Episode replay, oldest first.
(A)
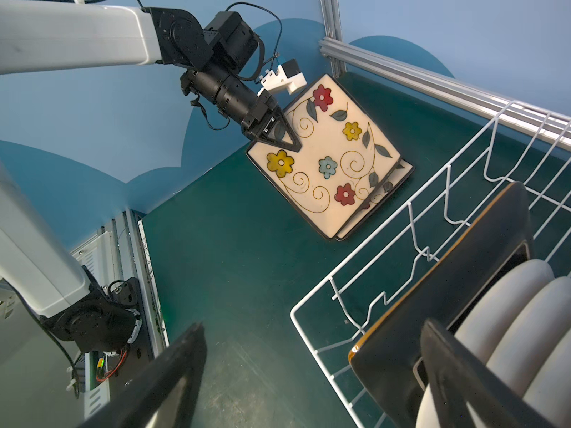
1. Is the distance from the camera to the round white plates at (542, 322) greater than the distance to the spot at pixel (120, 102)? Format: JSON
{"estimate": false}
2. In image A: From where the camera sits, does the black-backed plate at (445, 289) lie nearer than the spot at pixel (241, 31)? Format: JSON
{"estimate": true}
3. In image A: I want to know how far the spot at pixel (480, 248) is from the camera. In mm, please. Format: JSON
{"estimate_mm": 174}
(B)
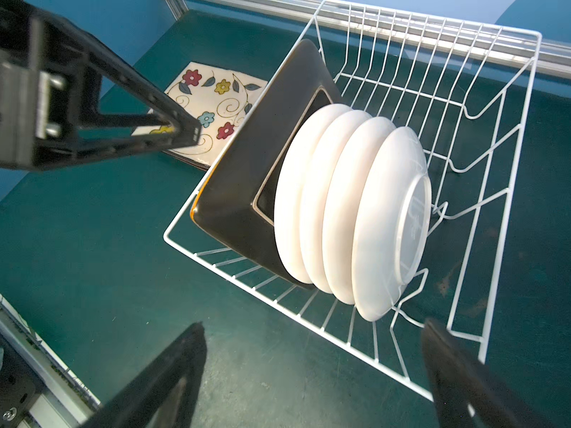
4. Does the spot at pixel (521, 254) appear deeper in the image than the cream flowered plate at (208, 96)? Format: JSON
{"estimate": false}
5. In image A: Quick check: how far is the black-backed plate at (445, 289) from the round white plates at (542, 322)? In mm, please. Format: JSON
{"estimate_mm": 68}
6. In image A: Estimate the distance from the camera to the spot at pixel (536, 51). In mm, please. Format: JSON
{"estimate_mm": 323}
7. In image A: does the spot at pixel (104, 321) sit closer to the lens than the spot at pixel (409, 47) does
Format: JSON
{"estimate": true}
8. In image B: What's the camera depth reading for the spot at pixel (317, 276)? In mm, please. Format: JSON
{"estimate_mm": 228}
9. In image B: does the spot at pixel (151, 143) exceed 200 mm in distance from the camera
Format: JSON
{"estimate": false}
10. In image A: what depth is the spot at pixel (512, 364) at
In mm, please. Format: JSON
{"estimate_mm": 155}
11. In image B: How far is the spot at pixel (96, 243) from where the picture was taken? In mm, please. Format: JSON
{"estimate_mm": 456}
